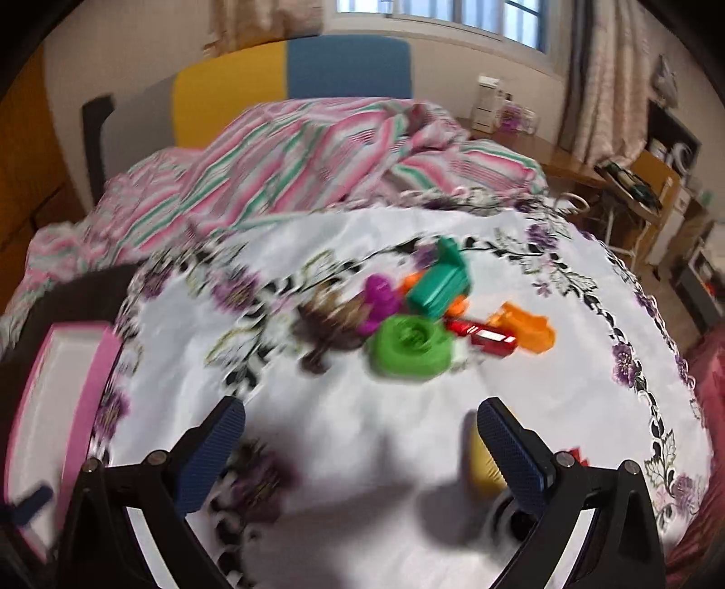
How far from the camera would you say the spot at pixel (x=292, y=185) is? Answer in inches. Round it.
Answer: 18 in
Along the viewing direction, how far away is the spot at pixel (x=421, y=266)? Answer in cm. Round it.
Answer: 31 cm
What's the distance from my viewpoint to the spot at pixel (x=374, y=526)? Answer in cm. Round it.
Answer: 15 cm
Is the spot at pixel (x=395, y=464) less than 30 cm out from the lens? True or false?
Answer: true
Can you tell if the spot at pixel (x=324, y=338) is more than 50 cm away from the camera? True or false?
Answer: false
